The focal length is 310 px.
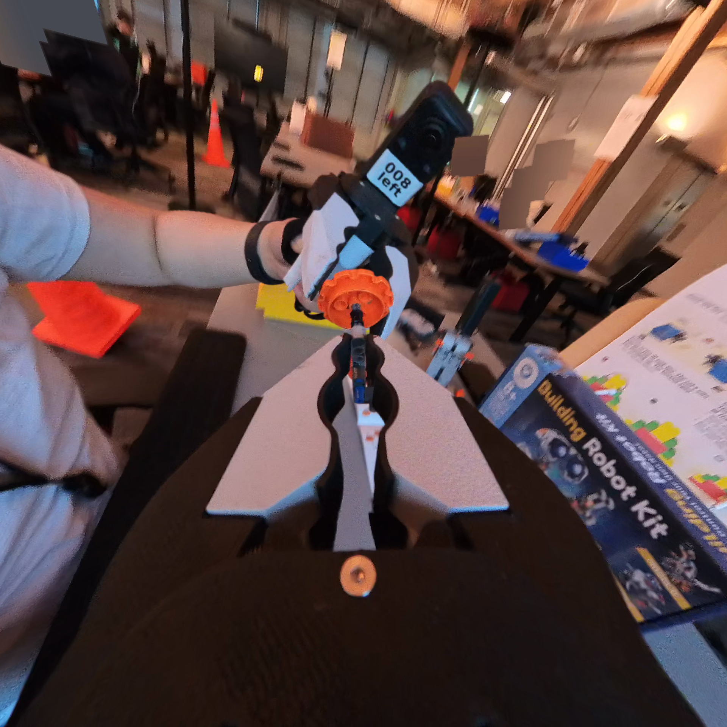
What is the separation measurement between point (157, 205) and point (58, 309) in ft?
6.625

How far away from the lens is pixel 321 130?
8.192 feet

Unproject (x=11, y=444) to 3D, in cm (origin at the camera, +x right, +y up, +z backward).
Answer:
(-30.2, -7.0, -26.2)

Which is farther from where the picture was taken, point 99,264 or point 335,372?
point 99,264

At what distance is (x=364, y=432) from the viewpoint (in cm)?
52.3

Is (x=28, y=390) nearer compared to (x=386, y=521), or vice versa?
(x=28, y=390)

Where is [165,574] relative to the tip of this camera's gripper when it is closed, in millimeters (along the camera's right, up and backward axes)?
(-33, -50, 99)

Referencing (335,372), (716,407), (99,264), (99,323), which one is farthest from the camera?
(99,323)

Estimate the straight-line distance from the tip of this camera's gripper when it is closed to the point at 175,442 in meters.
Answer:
0.364

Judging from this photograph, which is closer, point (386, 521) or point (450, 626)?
point (450, 626)

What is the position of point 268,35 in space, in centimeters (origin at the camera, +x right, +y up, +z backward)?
(-152.6, 525.8, -488.8)

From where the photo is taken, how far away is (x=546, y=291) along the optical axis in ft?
8.015

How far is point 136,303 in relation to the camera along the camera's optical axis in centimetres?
165.5

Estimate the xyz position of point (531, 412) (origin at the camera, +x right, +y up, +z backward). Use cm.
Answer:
(24.1, -7.1, -43.7)

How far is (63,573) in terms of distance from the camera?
292mm

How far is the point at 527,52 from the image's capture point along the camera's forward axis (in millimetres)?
4919

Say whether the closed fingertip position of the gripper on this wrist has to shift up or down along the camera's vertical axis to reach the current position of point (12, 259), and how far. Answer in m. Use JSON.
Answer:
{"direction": "up", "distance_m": 0.084}

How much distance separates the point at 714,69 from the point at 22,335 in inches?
285.54

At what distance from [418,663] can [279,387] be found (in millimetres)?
75

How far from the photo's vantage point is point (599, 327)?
0.498 meters

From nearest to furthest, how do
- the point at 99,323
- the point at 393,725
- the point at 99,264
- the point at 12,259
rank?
the point at 393,725 → the point at 12,259 → the point at 99,264 → the point at 99,323

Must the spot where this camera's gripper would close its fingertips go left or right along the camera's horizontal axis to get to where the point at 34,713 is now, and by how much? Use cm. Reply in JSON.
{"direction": "left", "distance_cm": 4.2}

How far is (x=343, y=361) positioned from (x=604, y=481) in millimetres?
368

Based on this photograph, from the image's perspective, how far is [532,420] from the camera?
1.423 feet

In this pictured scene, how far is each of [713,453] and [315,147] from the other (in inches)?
119.14

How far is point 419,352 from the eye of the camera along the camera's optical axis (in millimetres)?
781

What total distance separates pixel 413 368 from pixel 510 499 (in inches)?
2.05
